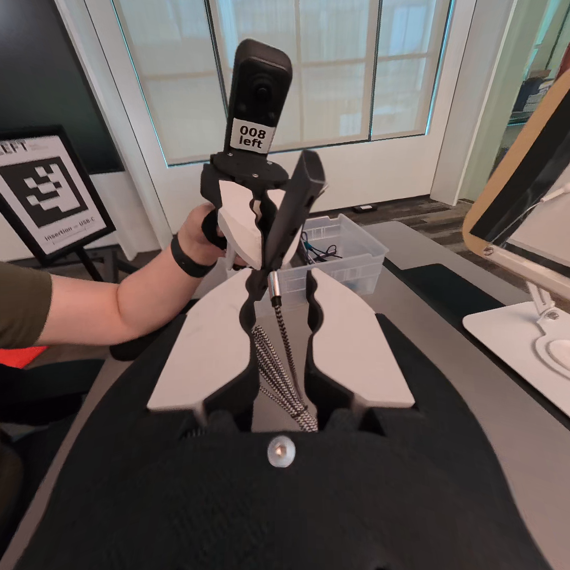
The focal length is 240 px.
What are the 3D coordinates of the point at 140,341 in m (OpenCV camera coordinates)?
(-0.238, 0.093, 0.393)

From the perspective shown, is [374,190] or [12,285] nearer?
[12,285]

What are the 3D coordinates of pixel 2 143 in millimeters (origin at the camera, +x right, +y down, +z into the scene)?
(-655, -329, 555)

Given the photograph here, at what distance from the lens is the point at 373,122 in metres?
2.69

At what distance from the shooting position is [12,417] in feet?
1.64

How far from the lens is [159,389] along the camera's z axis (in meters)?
0.07

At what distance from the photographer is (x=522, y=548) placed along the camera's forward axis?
0.135 feet

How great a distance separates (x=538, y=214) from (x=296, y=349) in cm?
35.0

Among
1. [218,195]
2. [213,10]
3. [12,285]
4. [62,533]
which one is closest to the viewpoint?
[62,533]

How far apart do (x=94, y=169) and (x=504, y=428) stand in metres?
1.60

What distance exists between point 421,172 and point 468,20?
134.8 centimetres

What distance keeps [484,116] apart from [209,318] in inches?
149.12

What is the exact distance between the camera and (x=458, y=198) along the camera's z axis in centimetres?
308.5

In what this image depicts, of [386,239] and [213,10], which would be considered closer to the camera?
[386,239]

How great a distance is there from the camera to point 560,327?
361 millimetres

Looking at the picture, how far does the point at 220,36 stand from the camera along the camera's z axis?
2.09m

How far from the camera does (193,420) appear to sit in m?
0.06

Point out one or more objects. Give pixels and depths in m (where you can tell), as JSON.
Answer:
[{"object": "silver plug", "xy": [273, 287], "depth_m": 0.151}, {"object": "braided black-and-white cable", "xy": [277, 369]}]
